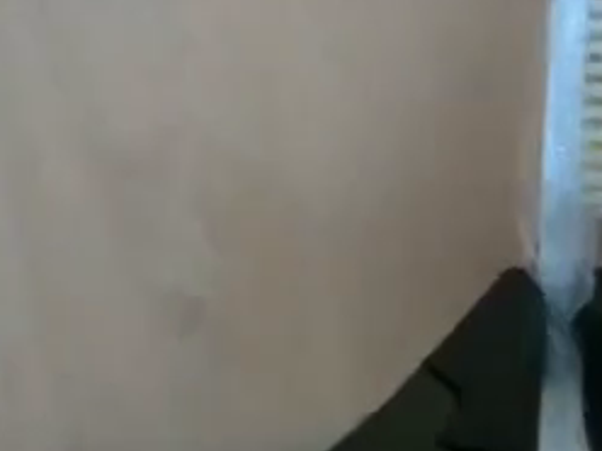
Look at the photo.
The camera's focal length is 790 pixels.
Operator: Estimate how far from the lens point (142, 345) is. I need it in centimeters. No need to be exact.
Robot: 12 cm
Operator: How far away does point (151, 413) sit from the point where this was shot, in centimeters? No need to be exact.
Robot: 12 cm
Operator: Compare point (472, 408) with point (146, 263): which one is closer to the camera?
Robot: Point (472, 408)
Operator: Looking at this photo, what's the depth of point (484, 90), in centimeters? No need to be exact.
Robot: 10 cm
